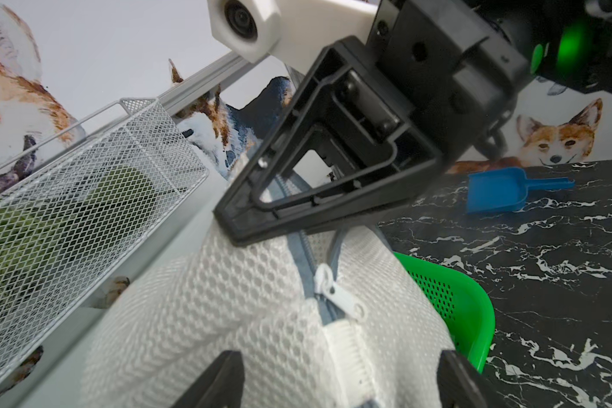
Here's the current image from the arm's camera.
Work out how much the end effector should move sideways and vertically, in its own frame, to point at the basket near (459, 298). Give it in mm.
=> Right by 168 millimeters / down by 215 millimeters.
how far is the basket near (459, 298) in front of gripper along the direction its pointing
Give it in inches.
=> About 9.8 inches.
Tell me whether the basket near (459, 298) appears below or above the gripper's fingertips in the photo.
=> Above.
